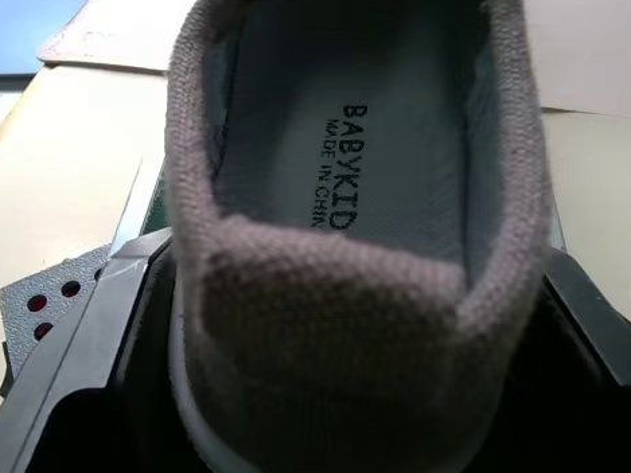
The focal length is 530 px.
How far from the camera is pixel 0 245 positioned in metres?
0.187

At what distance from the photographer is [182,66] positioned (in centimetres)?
6.3

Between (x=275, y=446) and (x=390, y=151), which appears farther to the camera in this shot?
(x=390, y=151)

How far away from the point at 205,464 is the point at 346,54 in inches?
2.99

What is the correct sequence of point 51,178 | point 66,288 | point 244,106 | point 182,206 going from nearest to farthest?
point 182,206, point 244,106, point 66,288, point 51,178

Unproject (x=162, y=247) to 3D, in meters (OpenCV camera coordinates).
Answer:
(-0.026, 0.002, 0.088)

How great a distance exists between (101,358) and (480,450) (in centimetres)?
5.1

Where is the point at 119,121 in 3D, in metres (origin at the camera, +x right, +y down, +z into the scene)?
(-0.085, -0.050, 0.225)

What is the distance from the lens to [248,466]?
6.4cm

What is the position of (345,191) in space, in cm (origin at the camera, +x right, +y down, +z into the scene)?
(0.5, -0.8, 9.8)

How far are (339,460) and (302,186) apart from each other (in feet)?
0.165

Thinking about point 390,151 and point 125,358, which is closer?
point 125,358

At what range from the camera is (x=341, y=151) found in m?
0.101

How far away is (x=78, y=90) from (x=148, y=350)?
8.35 inches

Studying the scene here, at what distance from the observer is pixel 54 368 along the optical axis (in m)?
0.059

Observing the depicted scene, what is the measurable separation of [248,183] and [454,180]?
3.3cm

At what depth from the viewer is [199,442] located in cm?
6.5

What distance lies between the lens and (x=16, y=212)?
0.195m

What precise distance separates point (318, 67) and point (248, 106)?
1.7 cm

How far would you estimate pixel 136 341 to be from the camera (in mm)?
62

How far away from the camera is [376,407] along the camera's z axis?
58 millimetres

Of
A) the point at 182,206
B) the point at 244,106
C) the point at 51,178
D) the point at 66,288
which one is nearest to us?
the point at 182,206

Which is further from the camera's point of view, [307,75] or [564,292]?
[307,75]
